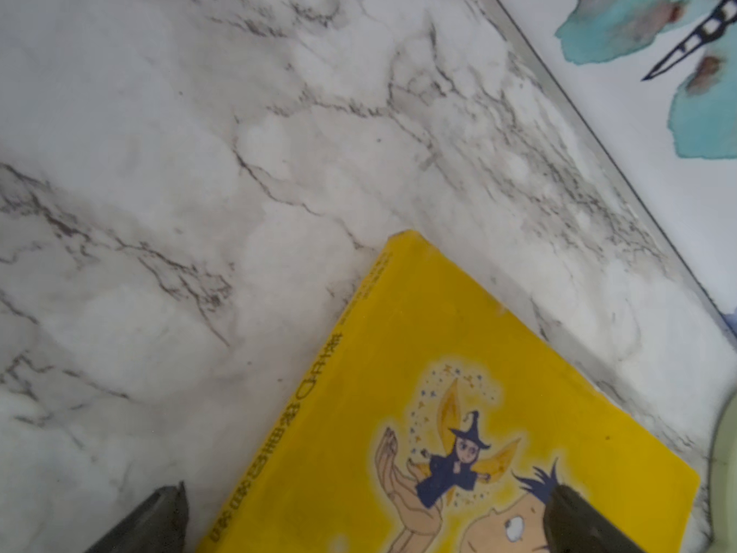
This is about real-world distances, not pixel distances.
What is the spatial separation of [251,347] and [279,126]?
6.7cm

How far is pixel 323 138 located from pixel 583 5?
125 mm

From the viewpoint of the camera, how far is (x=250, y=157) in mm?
115

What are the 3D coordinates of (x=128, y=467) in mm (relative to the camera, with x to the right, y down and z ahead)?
(-61, 46, 90)

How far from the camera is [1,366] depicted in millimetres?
82

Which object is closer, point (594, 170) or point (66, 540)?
point (66, 540)

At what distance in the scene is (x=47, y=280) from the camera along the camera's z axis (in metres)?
0.088

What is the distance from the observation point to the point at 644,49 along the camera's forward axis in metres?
0.160

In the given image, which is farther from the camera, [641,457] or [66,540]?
[641,457]

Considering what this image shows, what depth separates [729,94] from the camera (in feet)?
0.515

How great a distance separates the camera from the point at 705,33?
14.8 cm

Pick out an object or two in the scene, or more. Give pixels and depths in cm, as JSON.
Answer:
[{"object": "cartoon cover", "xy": [315, 498], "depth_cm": 10.5}]

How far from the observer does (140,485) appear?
90mm

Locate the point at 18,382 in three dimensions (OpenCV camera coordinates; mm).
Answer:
(-83, 24, 83)

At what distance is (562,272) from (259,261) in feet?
0.440

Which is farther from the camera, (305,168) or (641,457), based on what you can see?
(641,457)

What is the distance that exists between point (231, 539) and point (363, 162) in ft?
0.373

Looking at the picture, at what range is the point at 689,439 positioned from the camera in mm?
189
